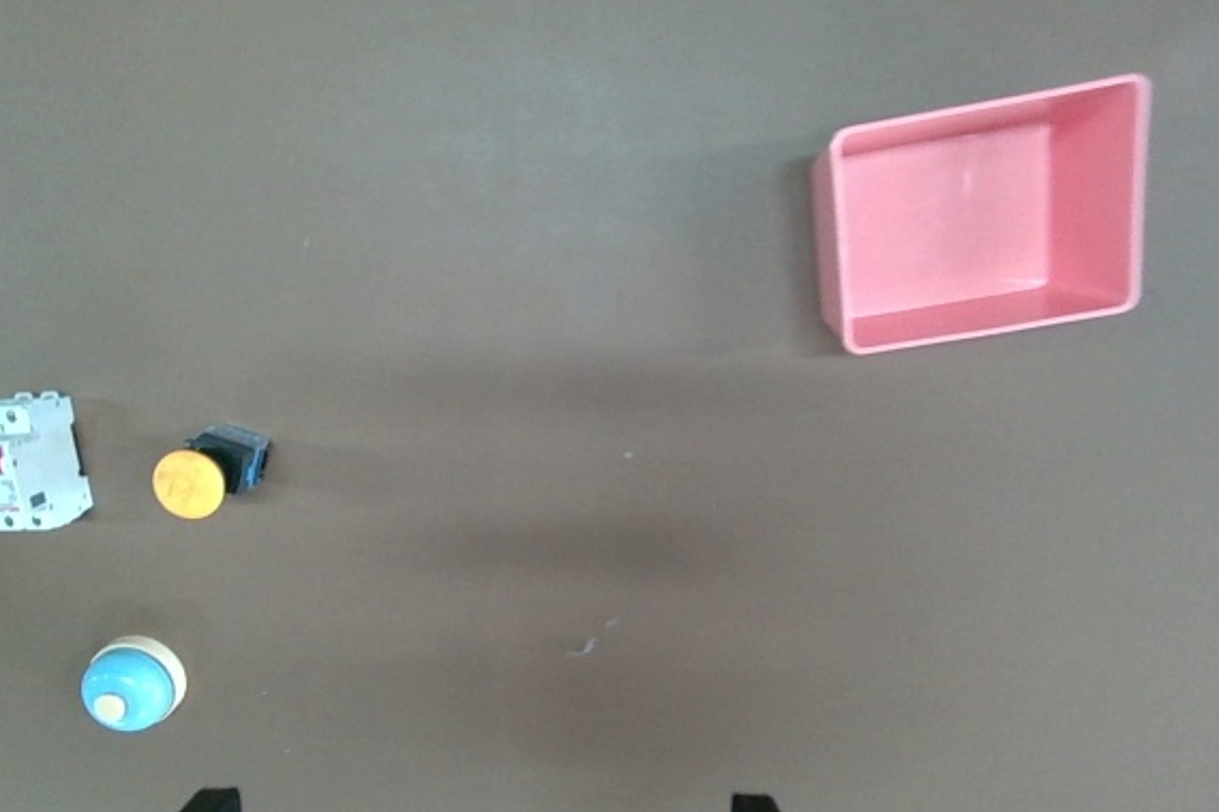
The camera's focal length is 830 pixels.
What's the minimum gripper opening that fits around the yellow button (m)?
Approximately 0.039 m

